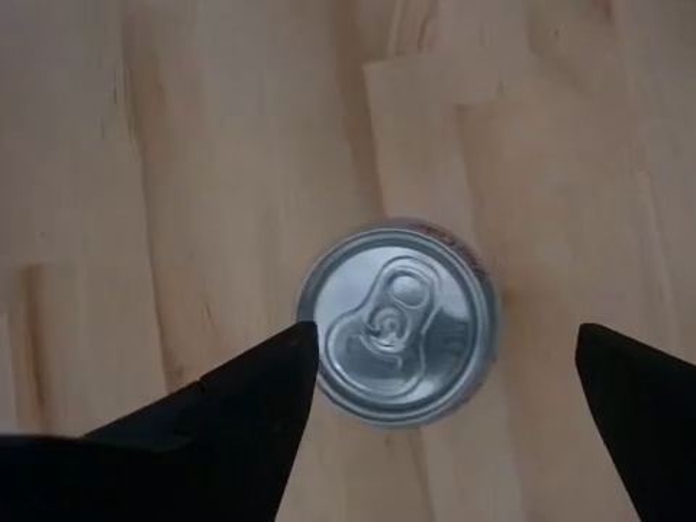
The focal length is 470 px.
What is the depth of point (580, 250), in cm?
24.3
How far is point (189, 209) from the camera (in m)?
0.265
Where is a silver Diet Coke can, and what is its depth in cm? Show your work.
Pixel: (399, 322)
Opposite edges: (366, 226), (437, 418)
Size in pixels = sqrt((437 - 366)**2 + (418 - 226)**2) = 205 px
Real size ~ 5.6 cm
Depth = focal length * real size / size in pixels = 470 * 5.6 / 205 = 12.8 cm
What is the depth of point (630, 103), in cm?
24.5
